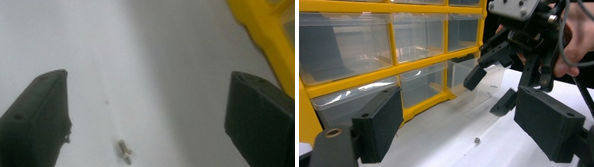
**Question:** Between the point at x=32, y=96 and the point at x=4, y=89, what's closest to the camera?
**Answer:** the point at x=32, y=96

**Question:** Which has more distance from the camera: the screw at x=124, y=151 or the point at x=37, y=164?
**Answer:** the screw at x=124, y=151

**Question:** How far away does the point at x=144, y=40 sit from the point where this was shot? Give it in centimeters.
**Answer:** 21.4 centimeters

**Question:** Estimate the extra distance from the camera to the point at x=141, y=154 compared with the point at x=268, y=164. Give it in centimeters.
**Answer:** 10.7 centimeters

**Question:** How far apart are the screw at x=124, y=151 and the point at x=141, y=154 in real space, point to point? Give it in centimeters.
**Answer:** 1.2 centimeters

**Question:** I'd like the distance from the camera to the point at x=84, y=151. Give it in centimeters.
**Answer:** 18.1 centimeters

